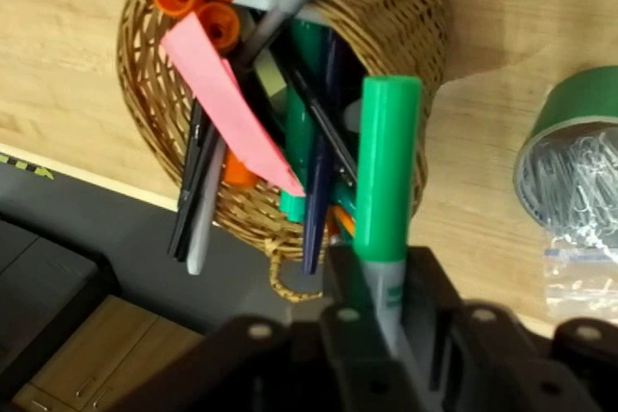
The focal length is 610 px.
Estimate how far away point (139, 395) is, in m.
0.099
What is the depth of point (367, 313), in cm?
12.7
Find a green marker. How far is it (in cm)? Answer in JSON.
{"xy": [391, 96], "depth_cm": 14.5}
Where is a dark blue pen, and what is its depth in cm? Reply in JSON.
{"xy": [322, 161], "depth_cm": 27.8}
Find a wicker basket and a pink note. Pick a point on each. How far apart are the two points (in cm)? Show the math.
Wicker basket: pixel (381, 1), depth ≈ 26.6 cm
Pink note: pixel (189, 49), depth ≈ 26.2 cm
Offset across the image ≈ 8.6 cm
Depth offset = 26.6 − 26.2 = 0.4 cm
Distance = √(offset across the image² + depth offset²) = √(8.6² + 0.4²) = 8.6 cm
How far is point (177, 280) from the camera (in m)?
2.813
